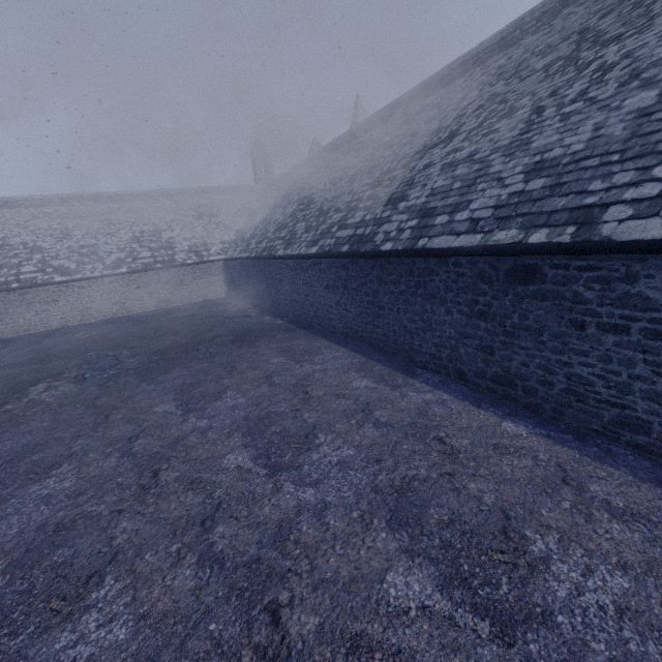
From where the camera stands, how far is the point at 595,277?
14.7 feet

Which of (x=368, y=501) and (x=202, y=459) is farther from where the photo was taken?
(x=202, y=459)

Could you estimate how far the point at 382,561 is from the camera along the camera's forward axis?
3.53 meters

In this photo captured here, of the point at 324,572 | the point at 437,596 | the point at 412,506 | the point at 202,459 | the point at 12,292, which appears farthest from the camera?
the point at 12,292

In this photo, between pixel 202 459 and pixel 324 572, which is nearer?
pixel 324 572

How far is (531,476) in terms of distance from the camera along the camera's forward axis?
4.40 meters

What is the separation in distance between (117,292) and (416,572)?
25.1 metres

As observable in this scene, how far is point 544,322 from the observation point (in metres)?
5.21

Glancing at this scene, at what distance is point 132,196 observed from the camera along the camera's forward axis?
27062 millimetres

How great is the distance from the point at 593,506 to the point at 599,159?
479 cm

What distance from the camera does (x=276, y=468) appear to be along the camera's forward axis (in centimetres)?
522

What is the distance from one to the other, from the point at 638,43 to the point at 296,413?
9.00 metres

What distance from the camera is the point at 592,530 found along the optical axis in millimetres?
3570

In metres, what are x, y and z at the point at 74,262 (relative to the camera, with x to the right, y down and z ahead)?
(-16.96, -4.56, 21.92)

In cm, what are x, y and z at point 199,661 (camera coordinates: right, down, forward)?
(-114, 286, 287)

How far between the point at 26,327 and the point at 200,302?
1024cm

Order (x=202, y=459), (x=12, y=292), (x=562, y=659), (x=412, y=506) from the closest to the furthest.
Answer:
(x=562, y=659), (x=412, y=506), (x=202, y=459), (x=12, y=292)

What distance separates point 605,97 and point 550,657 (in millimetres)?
7636

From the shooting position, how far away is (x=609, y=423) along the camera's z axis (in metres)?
4.74

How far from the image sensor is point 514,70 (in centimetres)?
866

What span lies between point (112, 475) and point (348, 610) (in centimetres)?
458

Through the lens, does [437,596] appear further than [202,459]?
No

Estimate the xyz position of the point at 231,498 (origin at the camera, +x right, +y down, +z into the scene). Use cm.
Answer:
(-142, 238, 471)
